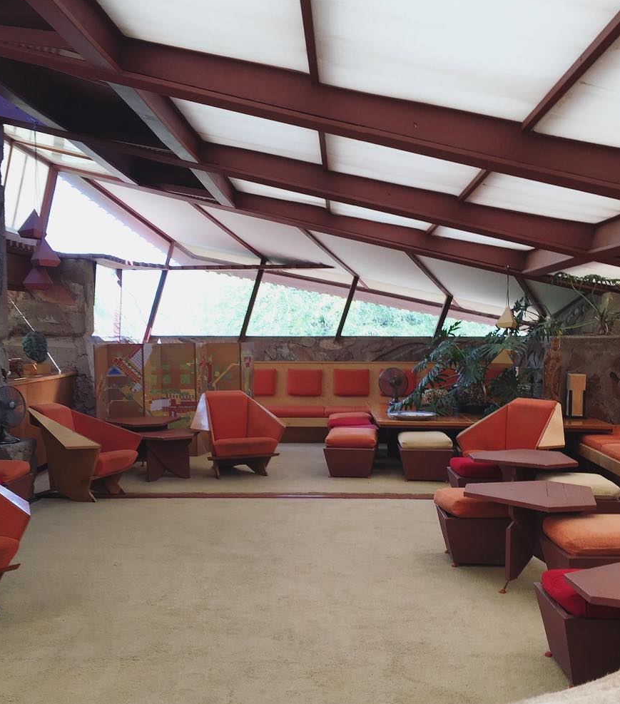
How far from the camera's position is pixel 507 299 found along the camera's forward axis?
30.4 feet

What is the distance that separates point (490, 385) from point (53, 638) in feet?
22.1

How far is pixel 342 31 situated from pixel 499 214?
312 cm

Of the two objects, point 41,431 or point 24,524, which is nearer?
point 24,524

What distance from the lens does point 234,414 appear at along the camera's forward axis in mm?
8087

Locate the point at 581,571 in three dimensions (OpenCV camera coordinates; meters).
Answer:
(1.04, 0.84, 2.96)

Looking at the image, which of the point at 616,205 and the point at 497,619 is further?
the point at 616,205

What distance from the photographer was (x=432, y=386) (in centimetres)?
967

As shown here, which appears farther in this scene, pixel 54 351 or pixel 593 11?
pixel 54 351

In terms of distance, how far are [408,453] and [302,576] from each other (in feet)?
10.5

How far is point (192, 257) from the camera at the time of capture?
11.8m

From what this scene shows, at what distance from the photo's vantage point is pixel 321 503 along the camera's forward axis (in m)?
6.66

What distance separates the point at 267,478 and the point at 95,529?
7.79 feet

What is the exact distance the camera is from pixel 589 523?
3880 millimetres

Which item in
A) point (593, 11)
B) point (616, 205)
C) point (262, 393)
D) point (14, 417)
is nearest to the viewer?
point (593, 11)

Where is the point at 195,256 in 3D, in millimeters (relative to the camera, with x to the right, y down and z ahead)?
(-1792, -1501, 11790)

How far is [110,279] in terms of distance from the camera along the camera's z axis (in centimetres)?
1112

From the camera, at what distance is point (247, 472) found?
816 cm

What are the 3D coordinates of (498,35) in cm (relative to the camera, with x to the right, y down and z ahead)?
(79, -134, 315)

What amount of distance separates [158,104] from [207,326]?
23.2ft

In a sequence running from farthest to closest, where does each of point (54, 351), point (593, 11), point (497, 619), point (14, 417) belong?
point (54, 351)
point (14, 417)
point (497, 619)
point (593, 11)

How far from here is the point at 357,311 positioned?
455 inches

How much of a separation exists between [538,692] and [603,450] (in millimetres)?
4090
